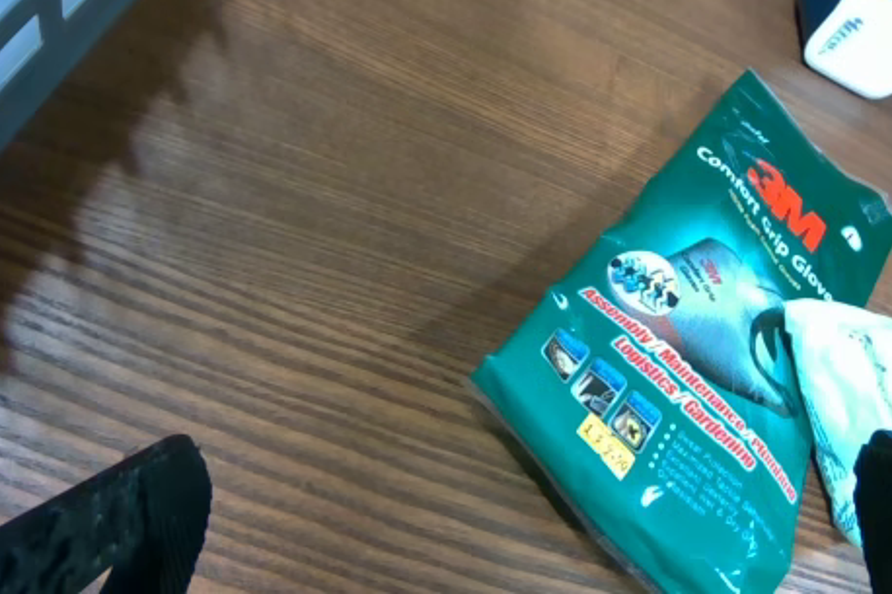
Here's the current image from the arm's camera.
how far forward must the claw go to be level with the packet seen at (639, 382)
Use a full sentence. To be level with the packet seen at (639, 382), the gripper must still advance 11.6 centimeters.
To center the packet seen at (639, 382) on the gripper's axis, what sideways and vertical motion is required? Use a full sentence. In the gripper's own frame, pointing the fingers straight at the packet seen at (639, 382) calls for a shift of 3.9 centimeters to the right and 7.6 centimeters down.
